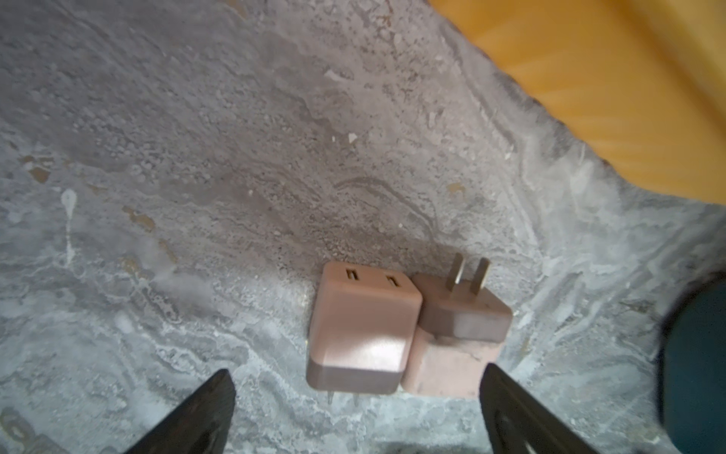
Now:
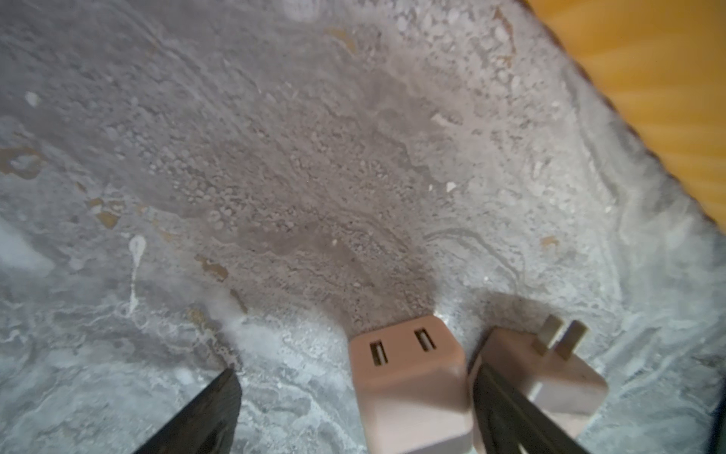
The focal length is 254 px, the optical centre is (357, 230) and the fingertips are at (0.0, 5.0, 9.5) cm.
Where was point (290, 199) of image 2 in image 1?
[204, 152]
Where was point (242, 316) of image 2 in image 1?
[172, 265]
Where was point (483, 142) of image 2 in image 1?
[376, 95]
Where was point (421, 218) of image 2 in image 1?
[329, 168]
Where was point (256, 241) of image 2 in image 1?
[177, 193]
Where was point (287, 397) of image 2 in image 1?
[225, 346]
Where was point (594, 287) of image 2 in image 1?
[508, 232]
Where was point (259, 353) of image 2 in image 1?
[193, 301]
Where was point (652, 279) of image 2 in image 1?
[565, 224]
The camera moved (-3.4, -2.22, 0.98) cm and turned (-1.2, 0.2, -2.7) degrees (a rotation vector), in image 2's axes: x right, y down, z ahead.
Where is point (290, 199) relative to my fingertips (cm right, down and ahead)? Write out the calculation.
Same point in image 1: (204, 152)
Lens distortion: small
Without the rotation = (204, 152) rotated by (1.2, -0.2, 2.7) degrees = (206, 139)
Parallax in x = 206 - 290 = -84 px
Pixels from centre = 206 - 357 = -151 px
Depth = (focal length * move right - pixels from centre * move ahead) / parallax = (254 * (-3.4) - (-151) * 0.98) / (-84) = (-863.6 - (-147.98)) / (-84) = -715.62 / (-84) = 8.5 cm
Right of the camera = (x - centre x) * depth / focal length = (290 - 357) * 8.5 / 254 = -2.2 cm
Down from the camera = (y - centre y) * depth / focal length = (199 - 230) * 8.5 / 254 = -1.0 cm
Offset = (right, down, depth) - fingertips = (-2.2, -1.0, 8.5) - (0.0, 5.0, 9.5) = (-2.2, -6.0, -1.0) cm
Would closing now pinch that exact spot? no
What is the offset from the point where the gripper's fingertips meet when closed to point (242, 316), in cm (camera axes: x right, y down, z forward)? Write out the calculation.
Same point in image 1: (172, 265)
Lens distortion: small
Without the rotation = (172, 265) rotated by (1.2, -0.2, 2.7) degrees = (170, 251)
Parallax in x = 170 - 242 = -72 px
Pixels from centre = 170 - 357 = -187 px
Depth = (focal length * move right - pixels from centre * move ahead) / parallax = (254 * (-3.4) - (-187) * 0.98) / (-72) = (-863.6 - (-183.26)) / (-72) = -680.34 / (-72) = 9.4 cm
Right of the camera ≈ -4.3 cm
Down from the camera ≈ 3.0 cm
Offset = (right, down, depth) - fingertips = (-4.3, 3.0, 9.4) - (0.0, 5.0, 9.5) = (-4.3, -2.0, -0.1) cm
Would closing now pinch that exact spot? no
